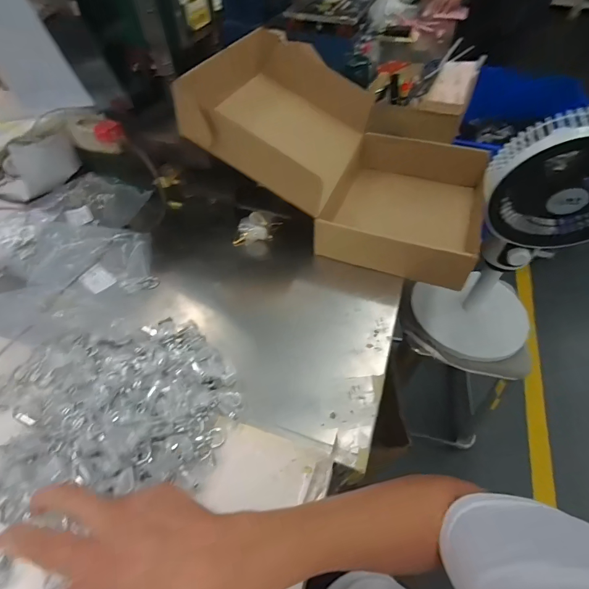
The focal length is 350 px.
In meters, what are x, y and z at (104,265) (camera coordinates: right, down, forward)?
(-0.340, -0.052, 0.628)

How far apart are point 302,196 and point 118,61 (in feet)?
1.536

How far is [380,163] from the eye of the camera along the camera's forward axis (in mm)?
785

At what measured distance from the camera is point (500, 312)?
867mm

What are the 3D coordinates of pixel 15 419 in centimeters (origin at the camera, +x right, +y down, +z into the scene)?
(-35.6, 15.9, 44.4)

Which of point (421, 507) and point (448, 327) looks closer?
point (421, 507)

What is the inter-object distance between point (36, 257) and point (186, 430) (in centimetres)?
43.8

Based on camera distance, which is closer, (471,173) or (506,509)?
(506,509)

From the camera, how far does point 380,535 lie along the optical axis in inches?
12.03

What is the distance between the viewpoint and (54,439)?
1.340 feet

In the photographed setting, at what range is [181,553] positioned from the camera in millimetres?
237

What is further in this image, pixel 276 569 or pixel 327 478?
pixel 327 478

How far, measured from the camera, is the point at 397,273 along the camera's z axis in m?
0.618

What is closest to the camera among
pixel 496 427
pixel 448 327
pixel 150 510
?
pixel 150 510

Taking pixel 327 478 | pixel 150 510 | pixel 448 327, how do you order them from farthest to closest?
pixel 448 327
pixel 327 478
pixel 150 510

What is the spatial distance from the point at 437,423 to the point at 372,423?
822 mm

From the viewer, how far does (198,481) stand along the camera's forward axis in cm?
40.8

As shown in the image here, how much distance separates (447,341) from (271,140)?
65.8 cm

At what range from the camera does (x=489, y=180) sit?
1.942 ft

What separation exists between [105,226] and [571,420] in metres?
2.375

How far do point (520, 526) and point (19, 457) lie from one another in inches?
19.97

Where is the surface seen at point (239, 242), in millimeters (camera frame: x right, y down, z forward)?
(-105, -98, 678)

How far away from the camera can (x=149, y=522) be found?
0.242 meters
